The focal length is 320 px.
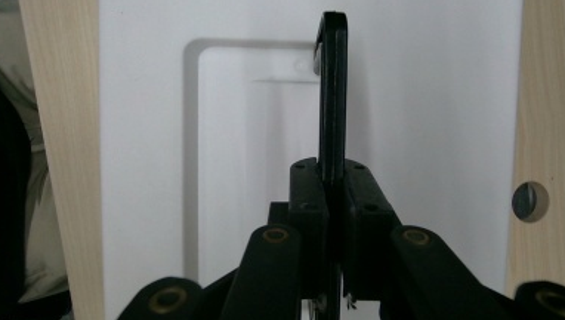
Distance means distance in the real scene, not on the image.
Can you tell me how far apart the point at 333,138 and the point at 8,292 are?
0.505 m

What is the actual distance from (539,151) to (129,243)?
1.447ft

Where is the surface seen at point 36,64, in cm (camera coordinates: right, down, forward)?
(-24.0, -9.3, 32.0)

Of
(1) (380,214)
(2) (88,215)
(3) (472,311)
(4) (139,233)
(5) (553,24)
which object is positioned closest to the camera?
(3) (472,311)

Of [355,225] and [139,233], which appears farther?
[139,233]

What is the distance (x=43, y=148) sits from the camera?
0.413 meters

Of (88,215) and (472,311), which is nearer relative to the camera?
(472,311)

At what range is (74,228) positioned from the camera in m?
0.328

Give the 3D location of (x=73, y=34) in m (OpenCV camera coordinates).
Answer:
(-0.206, -0.123, 0.322)

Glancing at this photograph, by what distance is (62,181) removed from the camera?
32.6 cm

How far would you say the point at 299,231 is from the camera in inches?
2.97

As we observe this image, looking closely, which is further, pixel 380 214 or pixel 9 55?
pixel 9 55

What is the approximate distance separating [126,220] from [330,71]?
138 millimetres

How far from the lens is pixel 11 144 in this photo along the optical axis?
37.6 centimetres

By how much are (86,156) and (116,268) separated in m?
0.199

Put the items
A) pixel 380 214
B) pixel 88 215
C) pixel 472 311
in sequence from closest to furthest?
pixel 472 311, pixel 380 214, pixel 88 215

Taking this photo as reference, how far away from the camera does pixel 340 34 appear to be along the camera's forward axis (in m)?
0.085

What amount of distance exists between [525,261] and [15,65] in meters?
0.653

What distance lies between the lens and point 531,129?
1.217ft

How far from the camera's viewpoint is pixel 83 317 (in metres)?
0.333

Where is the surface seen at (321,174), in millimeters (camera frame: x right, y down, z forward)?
(11, 4, 93)

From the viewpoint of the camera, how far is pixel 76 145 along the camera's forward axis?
32.6 centimetres

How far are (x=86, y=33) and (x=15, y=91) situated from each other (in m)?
0.155
